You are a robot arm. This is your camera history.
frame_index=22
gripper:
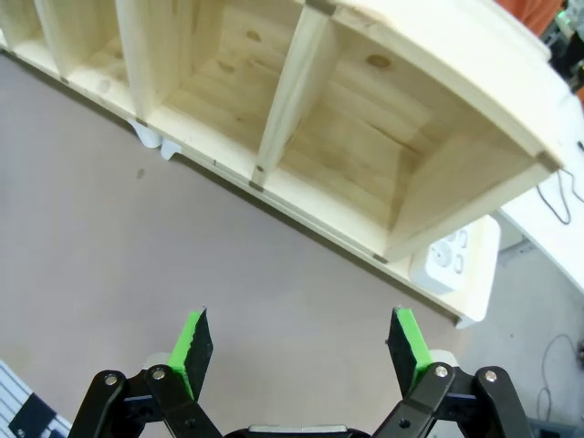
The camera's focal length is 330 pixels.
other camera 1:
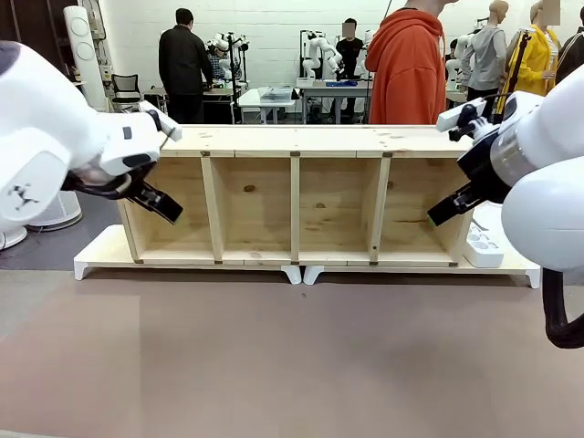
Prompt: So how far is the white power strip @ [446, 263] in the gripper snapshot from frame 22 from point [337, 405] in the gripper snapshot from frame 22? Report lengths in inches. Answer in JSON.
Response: {"estimate_in": 9.7}

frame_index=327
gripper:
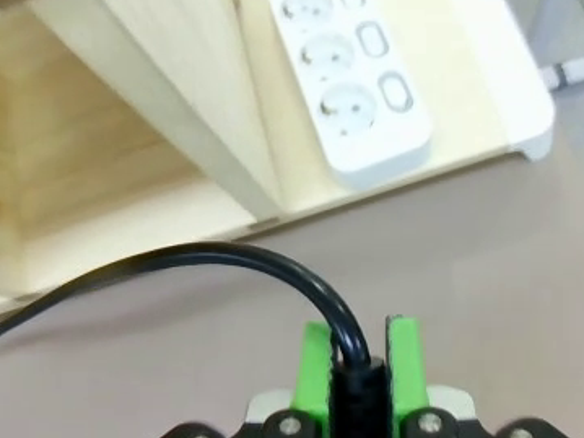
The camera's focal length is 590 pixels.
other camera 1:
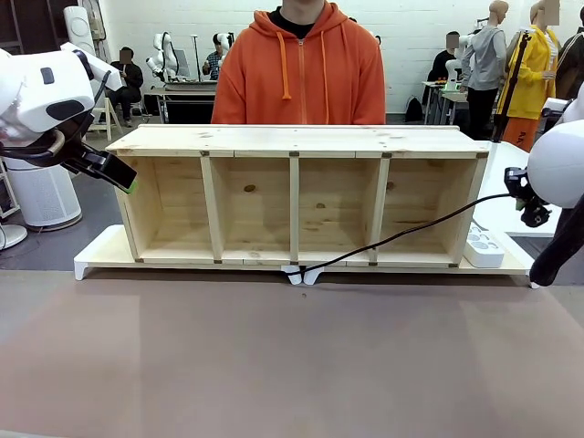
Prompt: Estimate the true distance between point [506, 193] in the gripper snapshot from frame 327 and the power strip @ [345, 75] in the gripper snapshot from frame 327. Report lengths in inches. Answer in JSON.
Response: {"estimate_in": 6.1}

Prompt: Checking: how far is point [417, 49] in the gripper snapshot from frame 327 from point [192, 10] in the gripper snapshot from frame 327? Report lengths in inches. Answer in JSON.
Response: {"estimate_in": 7.7}

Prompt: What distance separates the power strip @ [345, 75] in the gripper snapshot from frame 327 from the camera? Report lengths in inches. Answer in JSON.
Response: {"estimate_in": 14.7}

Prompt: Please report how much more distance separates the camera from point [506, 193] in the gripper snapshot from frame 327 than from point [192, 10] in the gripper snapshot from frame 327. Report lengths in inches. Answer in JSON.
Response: {"estimate_in": 5.9}

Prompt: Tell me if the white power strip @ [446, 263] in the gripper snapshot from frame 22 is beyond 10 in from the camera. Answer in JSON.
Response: {"estimate": true}

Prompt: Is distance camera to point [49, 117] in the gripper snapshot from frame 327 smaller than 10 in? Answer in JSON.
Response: {"estimate": false}

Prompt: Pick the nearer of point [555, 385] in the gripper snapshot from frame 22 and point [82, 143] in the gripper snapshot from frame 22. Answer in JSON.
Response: {"estimate": "point [82, 143] in the gripper snapshot from frame 22"}

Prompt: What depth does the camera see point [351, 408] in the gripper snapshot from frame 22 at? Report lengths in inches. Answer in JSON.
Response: {"estimate_in": 16.0}

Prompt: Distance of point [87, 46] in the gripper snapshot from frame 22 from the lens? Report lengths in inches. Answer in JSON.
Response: {"estimate_in": 15.8}

